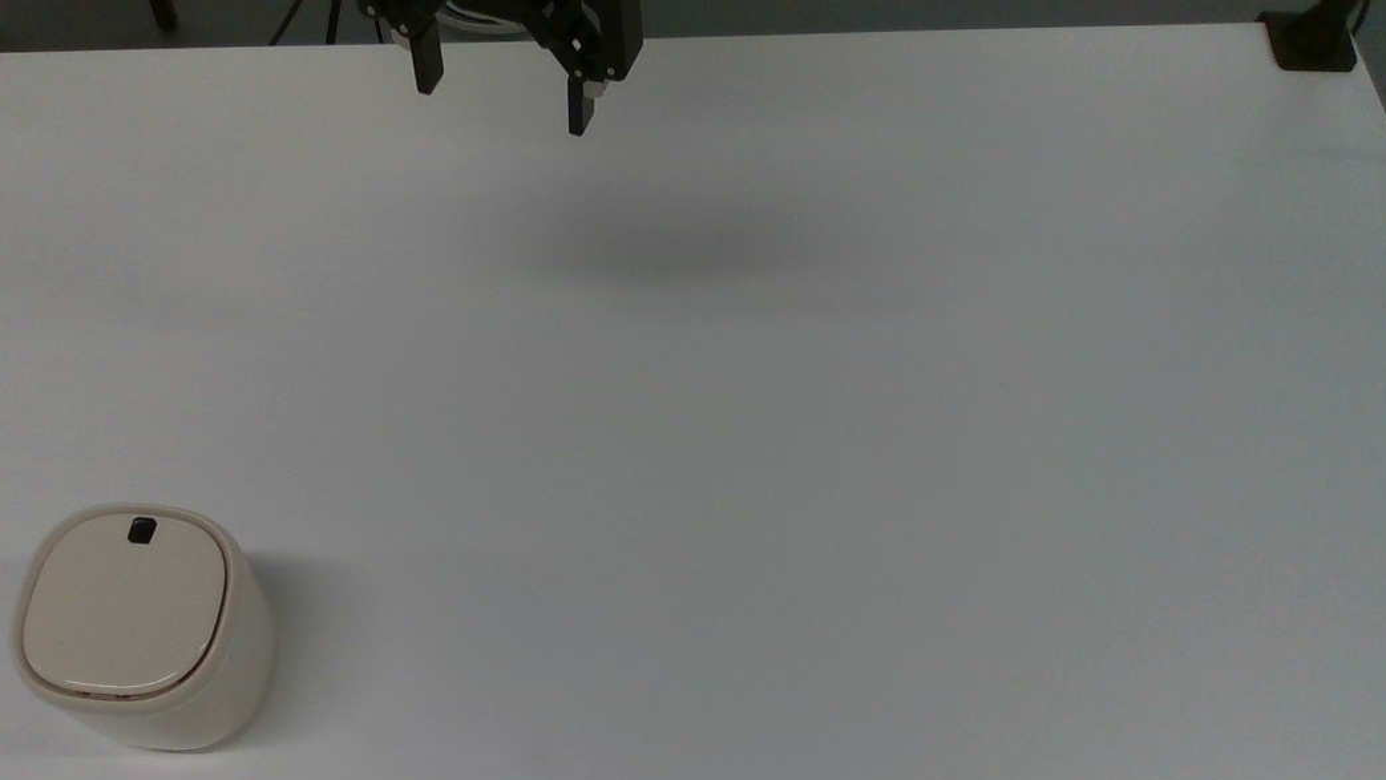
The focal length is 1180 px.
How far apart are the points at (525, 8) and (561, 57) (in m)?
0.03
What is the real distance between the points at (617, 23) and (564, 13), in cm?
3.9
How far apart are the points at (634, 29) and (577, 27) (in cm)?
3.1
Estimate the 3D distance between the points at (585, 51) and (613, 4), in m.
0.04
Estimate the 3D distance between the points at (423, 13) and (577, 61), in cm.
8.4
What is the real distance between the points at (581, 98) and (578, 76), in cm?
1.9
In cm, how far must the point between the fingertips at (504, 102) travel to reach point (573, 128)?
4.7
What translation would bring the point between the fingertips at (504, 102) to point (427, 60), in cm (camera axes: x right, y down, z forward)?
-4.1, -1.9, -1.3
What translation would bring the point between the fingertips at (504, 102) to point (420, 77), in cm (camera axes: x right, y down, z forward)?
-4.6, -1.2, -0.7
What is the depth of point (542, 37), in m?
0.59
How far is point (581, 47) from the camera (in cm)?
61.7
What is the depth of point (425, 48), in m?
0.64
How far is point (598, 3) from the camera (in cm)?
57.0
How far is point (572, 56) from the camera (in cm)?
60.2
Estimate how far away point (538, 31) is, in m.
0.59
